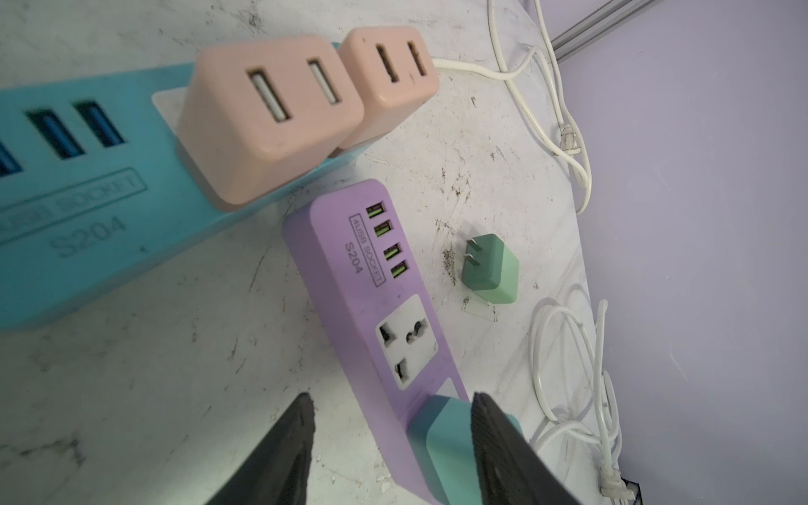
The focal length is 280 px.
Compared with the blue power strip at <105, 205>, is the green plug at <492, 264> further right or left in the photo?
Right
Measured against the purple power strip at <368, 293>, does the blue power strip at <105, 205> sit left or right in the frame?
Left
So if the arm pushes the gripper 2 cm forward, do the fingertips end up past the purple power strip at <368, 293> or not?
No
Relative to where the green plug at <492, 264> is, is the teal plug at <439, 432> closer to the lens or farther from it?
Closer
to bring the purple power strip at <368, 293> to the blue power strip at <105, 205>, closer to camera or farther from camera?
Closer
